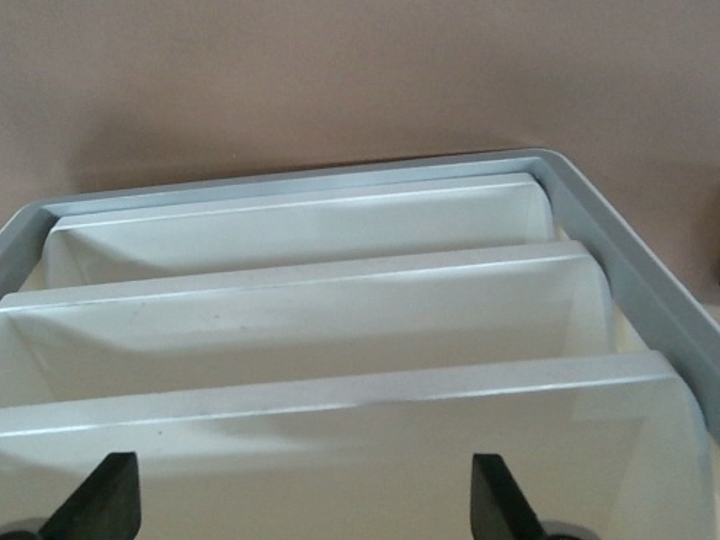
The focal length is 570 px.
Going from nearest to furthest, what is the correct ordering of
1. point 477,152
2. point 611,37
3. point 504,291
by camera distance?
point 504,291 < point 611,37 < point 477,152

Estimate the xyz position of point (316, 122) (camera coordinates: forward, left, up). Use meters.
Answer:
(0.290, 0.023, 0.076)

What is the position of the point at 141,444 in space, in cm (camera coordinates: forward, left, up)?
(18.0, 7.1, -5.7)

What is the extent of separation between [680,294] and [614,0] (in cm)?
14.6

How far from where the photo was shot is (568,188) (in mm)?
269

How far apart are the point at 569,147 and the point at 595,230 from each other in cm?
7.7

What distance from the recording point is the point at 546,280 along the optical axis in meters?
0.238

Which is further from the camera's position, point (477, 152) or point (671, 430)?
point (477, 152)

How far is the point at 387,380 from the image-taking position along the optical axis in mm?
184

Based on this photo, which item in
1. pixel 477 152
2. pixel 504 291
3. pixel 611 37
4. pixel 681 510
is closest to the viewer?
pixel 681 510

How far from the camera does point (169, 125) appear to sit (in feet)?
0.944

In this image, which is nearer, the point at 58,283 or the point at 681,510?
the point at 681,510

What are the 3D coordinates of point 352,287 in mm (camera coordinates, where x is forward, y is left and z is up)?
(237, 3, -7)

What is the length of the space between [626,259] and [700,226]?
0.481ft

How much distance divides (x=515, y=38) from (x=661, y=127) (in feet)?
0.310

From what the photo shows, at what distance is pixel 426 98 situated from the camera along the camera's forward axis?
0.932 feet

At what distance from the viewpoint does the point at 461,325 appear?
251 mm

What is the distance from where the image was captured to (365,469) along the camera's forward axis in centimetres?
19.1

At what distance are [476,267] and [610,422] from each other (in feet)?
0.255

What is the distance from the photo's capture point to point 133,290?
23.5 centimetres

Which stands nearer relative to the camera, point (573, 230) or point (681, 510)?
point (681, 510)

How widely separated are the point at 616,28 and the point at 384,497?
23.4 cm

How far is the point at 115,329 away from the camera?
24.0cm
